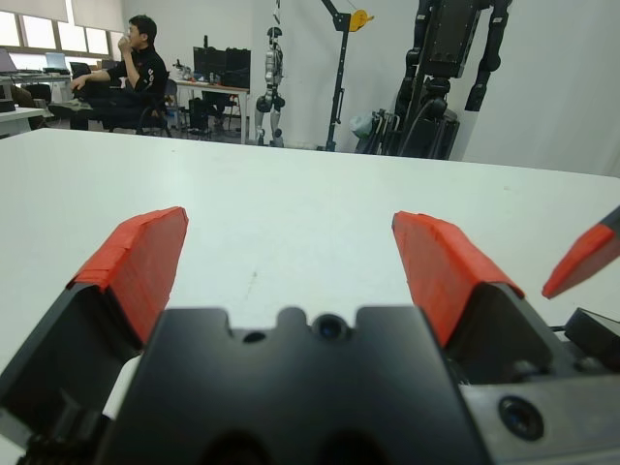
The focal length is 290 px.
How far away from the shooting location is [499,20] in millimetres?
1512

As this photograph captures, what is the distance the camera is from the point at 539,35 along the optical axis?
2.041 m

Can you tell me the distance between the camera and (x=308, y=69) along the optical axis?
2596 millimetres

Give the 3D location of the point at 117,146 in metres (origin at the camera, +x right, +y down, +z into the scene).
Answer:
(-0.325, -0.181, 0.543)

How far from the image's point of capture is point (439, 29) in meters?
1.534

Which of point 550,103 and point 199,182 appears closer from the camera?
point 199,182

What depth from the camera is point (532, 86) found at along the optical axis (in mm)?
2186

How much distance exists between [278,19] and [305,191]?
269.8 cm

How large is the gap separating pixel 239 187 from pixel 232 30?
3295mm

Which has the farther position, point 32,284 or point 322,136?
point 322,136

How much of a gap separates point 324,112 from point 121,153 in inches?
100.10

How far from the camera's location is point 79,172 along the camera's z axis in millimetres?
398

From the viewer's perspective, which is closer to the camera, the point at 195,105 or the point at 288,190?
the point at 288,190

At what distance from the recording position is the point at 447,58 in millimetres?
1596

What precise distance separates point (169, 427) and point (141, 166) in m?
0.484

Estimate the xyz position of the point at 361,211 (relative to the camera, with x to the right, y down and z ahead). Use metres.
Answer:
(0.090, -0.041, 0.373)

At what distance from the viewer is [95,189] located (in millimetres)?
351
